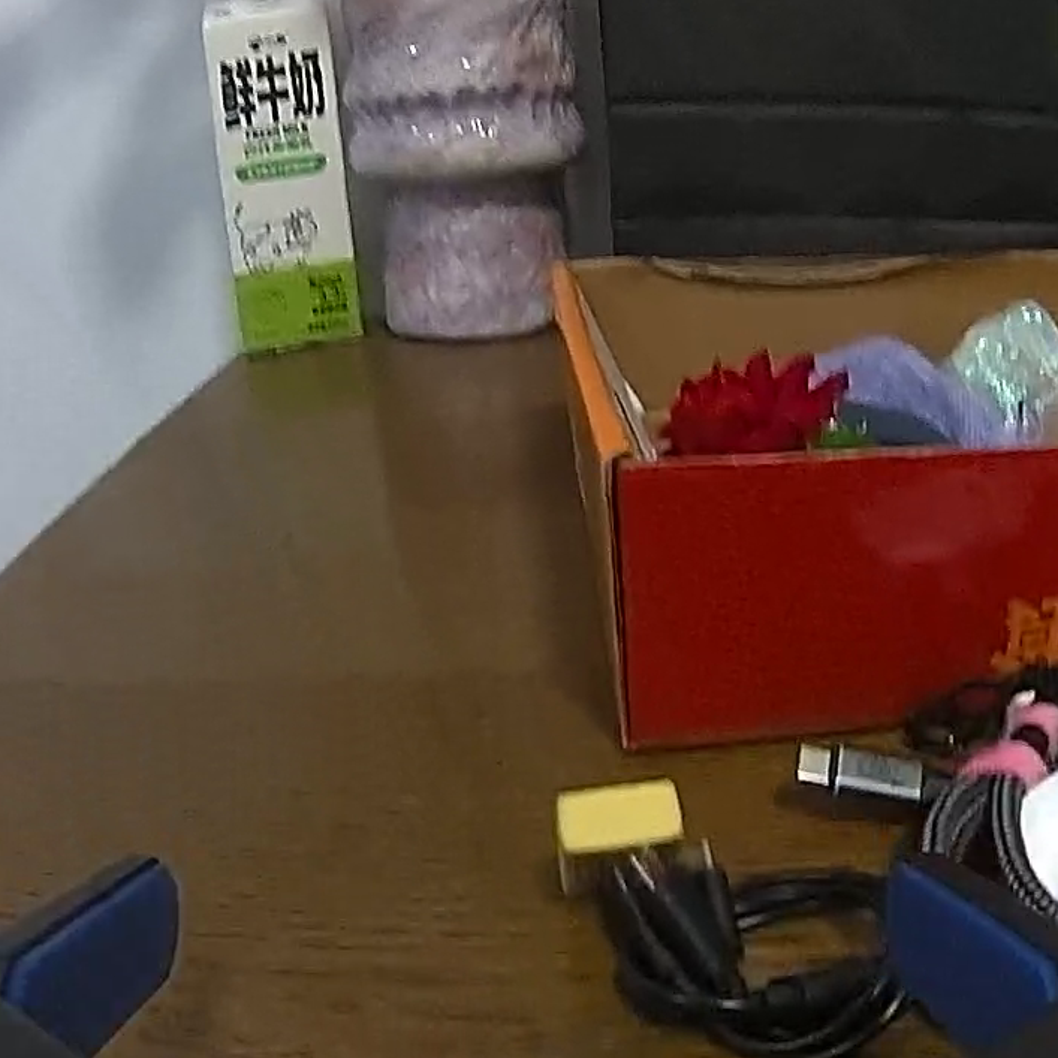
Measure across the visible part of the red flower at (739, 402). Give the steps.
Actual size ≈ 4.5 cm
Edge pixels: (669, 406), (840, 398)
Size in the image = √((840 − 669)² + (406 − 398)²) = 171 px
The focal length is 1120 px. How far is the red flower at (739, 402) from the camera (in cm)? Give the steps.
Distance = focal length × actual size ÷ size in the image = 1120 × 4.5 ÷ 171 = 29.5 cm
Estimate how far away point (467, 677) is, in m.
0.298
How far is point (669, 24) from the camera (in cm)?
53.6
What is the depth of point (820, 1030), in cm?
17.0
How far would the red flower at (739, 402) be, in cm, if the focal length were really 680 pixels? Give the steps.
Distance = focal length × actual size ÷ size in the image = 680 × 4.5 ÷ 171 = 17.9 cm
